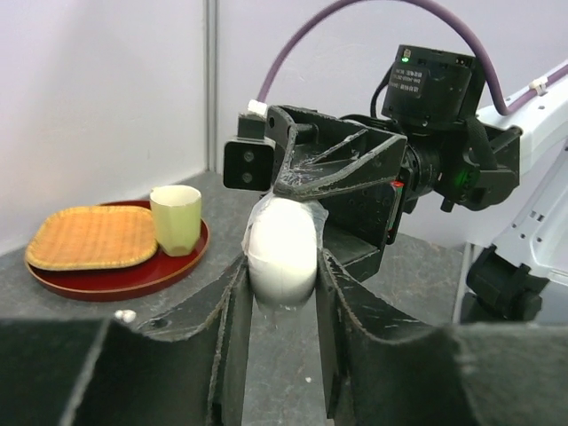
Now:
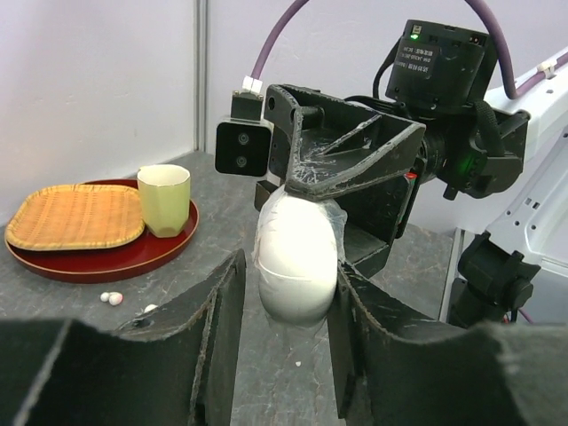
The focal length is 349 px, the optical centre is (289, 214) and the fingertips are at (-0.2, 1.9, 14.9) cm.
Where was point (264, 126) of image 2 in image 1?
[267, 144]
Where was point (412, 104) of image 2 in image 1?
[404, 121]
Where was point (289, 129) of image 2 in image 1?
[285, 143]
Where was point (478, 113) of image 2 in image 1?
[469, 129]
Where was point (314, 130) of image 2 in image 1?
[309, 145]
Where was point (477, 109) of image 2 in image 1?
[468, 125]
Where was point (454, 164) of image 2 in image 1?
[450, 178]
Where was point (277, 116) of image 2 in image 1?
[276, 133]
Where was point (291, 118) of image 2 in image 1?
[287, 134]
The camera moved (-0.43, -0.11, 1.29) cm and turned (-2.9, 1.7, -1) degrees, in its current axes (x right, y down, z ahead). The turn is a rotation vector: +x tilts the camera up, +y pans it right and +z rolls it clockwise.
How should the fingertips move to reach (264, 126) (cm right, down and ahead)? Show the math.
Match in image 1: (267, 144)
Lens distortion: small
Corrected for the turn = (267, 144) rotated by (2.9, -1.7, 1) degrees = (258, 125)
Shift in x = 258 - 264 = -6 px, too small to triangulate
Depth ≈ 24.8 cm
Right of the camera = (x - centre x) · depth / focal length = (264 - 289) · 24.8 / 349 = -1.8 cm
Down from the camera = (y - centre y) · depth / focal length = (126 - 214) · 24.8 / 349 = -6.3 cm
From the fingertips = (right, down, depth) - fingertips = (-1.8, -6.3, 24.8) - (-0.2, 1.9, 14.9) = (-1.6, -8.2, 9.9) cm
Would closing now pinch that exact spot? no
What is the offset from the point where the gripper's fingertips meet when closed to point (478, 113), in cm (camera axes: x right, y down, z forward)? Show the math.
Match in image 1: (469, 129)
Lens distortion: too large to triangulate
Depth ≈ 24.8 cm
Right of the camera ≈ 13.7 cm
Down from the camera ≈ -7.3 cm
From the fingertips = (right, down, depth) - fingertips = (13.7, -7.3, 24.8) - (-0.2, 1.9, 14.9) = (13.9, -9.2, 9.9) cm
Would closing now pinch that exact spot? no
